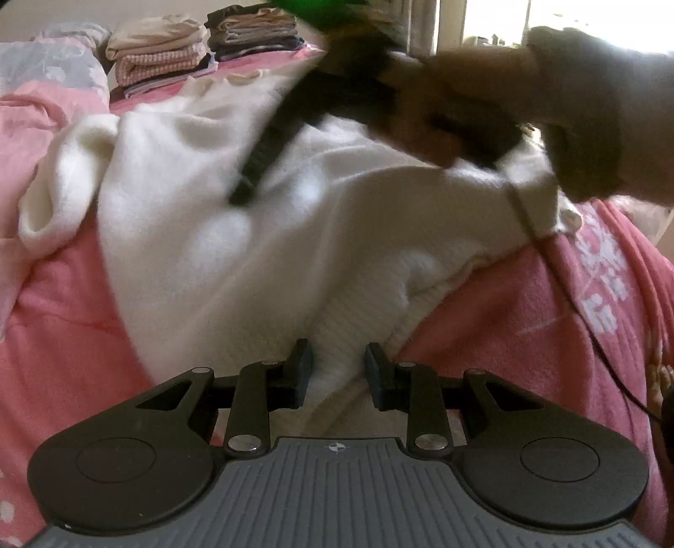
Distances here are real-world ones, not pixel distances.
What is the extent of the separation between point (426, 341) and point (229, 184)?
0.184 metres

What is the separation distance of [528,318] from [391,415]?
0.344ft

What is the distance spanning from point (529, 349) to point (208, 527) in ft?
0.568

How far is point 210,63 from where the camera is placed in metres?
0.612

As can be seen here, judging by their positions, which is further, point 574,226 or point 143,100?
point 143,100

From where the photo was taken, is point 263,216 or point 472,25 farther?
point 472,25

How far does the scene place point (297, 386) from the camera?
3.57 inches

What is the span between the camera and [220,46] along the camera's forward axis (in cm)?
65.6

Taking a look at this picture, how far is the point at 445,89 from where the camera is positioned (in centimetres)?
13.8

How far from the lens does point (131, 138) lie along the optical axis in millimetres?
224

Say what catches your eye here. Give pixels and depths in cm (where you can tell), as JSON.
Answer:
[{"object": "black cable", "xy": [560, 287]}, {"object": "pink bedspread", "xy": [505, 337], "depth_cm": 15.6}, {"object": "white knit sweater", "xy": [252, 261], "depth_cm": 16.5}]

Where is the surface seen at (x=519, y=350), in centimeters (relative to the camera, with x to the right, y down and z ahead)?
(10.0, 4.2, 15.1)

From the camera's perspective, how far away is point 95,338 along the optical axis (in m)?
0.145

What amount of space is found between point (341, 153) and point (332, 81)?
0.292 ft

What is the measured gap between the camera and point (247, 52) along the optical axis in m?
0.707

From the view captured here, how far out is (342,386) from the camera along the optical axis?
0.431 ft

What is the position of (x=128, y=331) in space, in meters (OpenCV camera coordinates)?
(-0.122, 0.033, 0.150)
